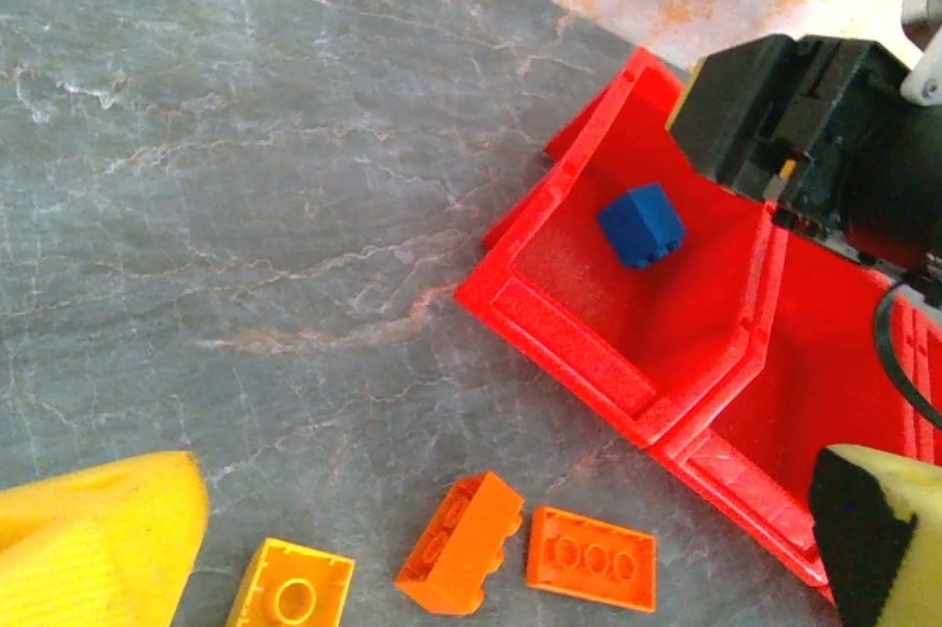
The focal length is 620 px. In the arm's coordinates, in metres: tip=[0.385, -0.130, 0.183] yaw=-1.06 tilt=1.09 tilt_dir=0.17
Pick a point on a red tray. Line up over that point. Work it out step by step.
Red tray: pixel (566, 337)
Spot straight below the gripper: (264, 554)
Error right in the picture ≈ 0.113 m
Error up in the picture ≈ 0.093 m
Picture right, in the arm's axes = (cos(yaw), sin(yaw)) = (cos(-1.06), sin(-1.06)) = (0.489, -0.872)
Picture up, in the arm's axes = (-sin(yaw), cos(yaw)) = (0.872, 0.489)
Move = error right × picture right + error up × picture up = 0.113 × (0.489, -0.872) + 0.093 × (0.872, 0.489) = (0.136, -0.053) m
Target = tip + move = (0.385, -0.130) + (0.136, -0.053) = (0.521, -0.183) m
Distance to move = √(0.136² + (-0.053)²) = 0.146 m
Lined up to begin with (within 0.02 m)? 0.146 ≥ 0.02, so no
